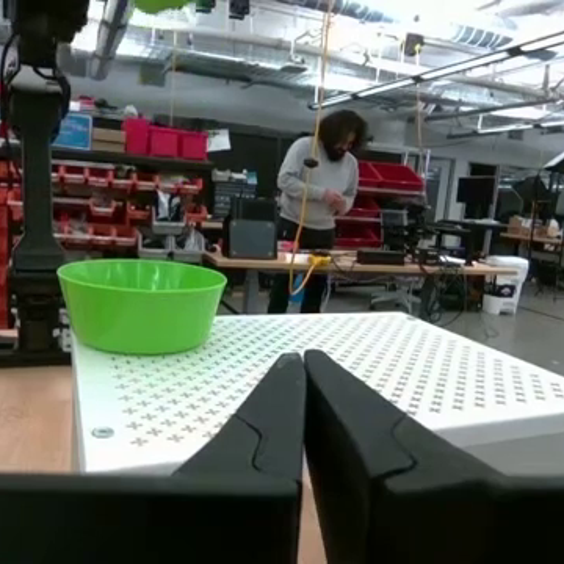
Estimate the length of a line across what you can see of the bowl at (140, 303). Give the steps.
Real span ≈ 10.0 cm
Opposite edges: (66, 307), (216, 307)
Span in the image = 216 − 66 = 150 px
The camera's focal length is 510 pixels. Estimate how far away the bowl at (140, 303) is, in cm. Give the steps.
Distance from the camera = focal length × real span / span in the image = 510 × 10.0 / 150 = 34.0 cm
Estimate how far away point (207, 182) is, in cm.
241.1
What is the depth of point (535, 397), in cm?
31.0
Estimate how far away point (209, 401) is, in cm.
27.3
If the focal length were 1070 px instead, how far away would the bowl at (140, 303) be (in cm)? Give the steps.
Distance from the camera = focal length × real span / span in the image = 1070 × 10.0 / 150 = 71.3 cm
